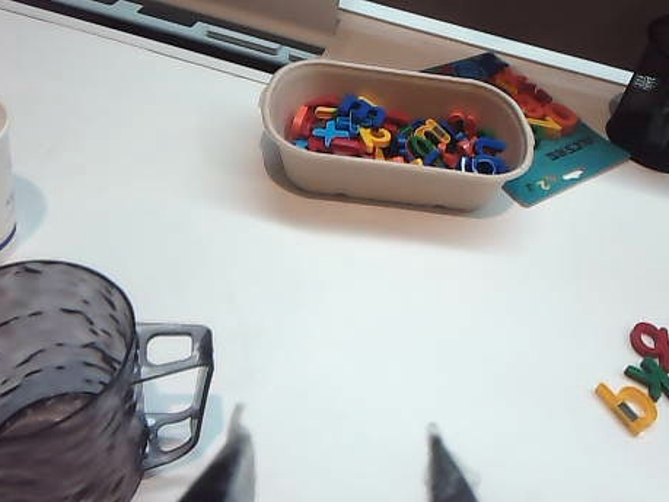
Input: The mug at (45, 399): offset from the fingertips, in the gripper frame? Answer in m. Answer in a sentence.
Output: The hand-frame displacement from the fingertips to the mug at (45, 399) is 0.16 m to the left, 0.17 m down and 0.15 m forward.
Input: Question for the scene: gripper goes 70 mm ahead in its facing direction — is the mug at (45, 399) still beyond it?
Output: Yep.
